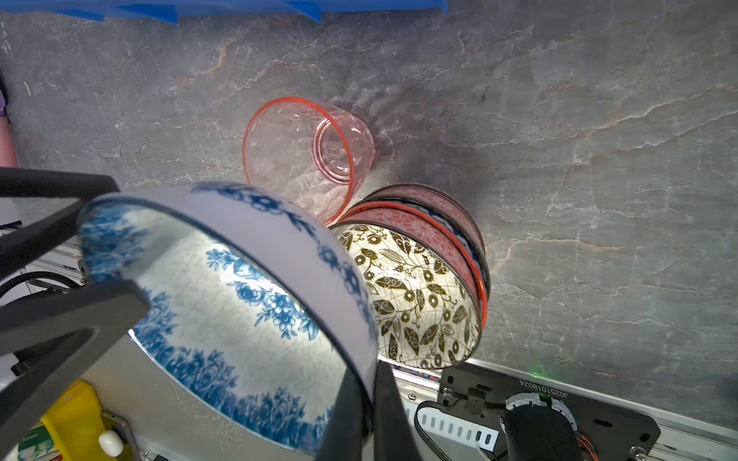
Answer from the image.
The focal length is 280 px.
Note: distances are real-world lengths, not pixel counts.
A straight line from point [268, 459] to point [641, 176] would be 26 in long.
Between point [409, 337] and point [268, 459], the object deeper in the scene is point [268, 459].
The camera sees point [45, 445] at a depth of 23 in.
